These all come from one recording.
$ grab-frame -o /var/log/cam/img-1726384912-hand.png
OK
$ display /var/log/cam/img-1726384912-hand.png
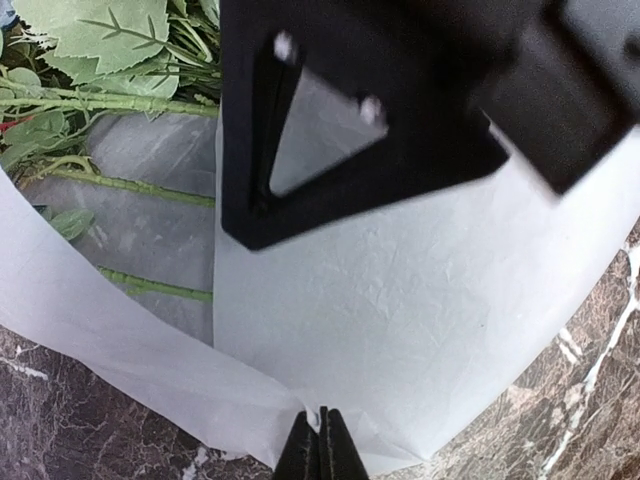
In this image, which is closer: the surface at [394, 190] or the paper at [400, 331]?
the surface at [394, 190]
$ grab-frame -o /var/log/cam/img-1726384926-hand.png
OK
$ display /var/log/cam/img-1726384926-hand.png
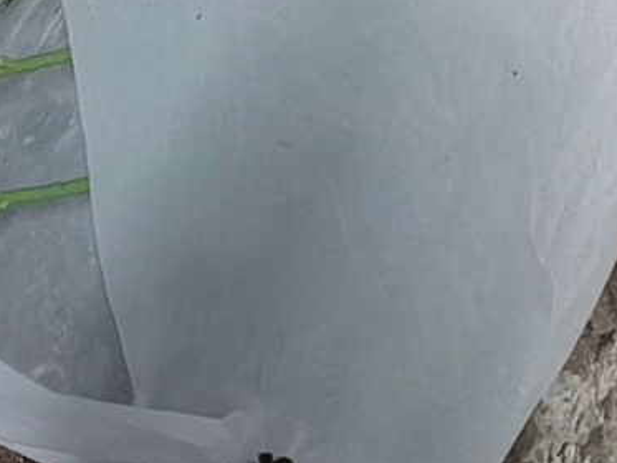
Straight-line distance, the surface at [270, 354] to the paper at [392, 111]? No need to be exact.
7 centimetres or so.
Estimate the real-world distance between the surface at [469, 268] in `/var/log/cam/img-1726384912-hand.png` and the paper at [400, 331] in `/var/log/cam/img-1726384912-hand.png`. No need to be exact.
About 4 centimetres.
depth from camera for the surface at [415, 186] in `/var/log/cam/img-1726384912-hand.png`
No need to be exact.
Somewhere near 7 centimetres.
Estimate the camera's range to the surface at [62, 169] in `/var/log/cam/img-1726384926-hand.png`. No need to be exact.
Looks like 17 centimetres.
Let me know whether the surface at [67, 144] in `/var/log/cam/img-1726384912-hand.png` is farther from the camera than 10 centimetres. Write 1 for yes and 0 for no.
1
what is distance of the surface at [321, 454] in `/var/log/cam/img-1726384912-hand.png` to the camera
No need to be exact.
Close to 7 centimetres.
